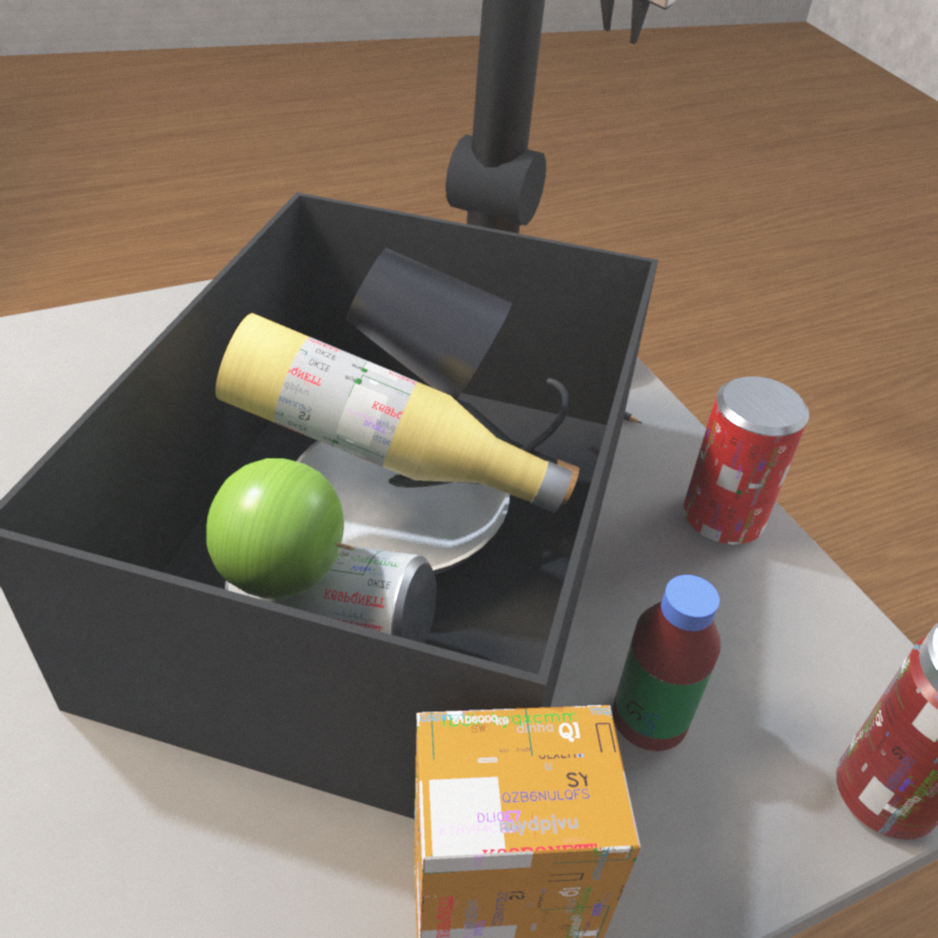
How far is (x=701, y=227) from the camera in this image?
2.595m

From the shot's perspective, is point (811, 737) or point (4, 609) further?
point (4, 609)

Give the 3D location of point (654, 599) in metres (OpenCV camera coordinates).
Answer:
(0.137, 0.097, 0.666)

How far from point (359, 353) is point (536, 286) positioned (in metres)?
0.189

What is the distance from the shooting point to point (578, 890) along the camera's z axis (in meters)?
0.395

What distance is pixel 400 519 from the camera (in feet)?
2.307

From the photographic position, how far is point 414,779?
502 millimetres

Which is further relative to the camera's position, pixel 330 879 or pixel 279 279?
pixel 279 279

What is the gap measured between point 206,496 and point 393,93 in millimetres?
2856

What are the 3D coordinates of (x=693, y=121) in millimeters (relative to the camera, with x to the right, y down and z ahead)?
(789, -1220, 3163)

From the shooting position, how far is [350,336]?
2.695ft

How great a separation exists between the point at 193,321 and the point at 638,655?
1.209ft

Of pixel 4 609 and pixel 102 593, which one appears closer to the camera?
pixel 102 593

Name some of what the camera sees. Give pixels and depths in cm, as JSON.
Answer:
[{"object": "bottle", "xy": [668, 665], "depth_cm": 51.7}, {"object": "box", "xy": [521, 824], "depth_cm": 37.4}]

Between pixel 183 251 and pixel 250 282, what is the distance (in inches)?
71.30

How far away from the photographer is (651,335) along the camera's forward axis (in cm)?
218.2

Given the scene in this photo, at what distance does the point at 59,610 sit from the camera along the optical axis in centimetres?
48.9

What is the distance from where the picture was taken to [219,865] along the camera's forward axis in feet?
1.672
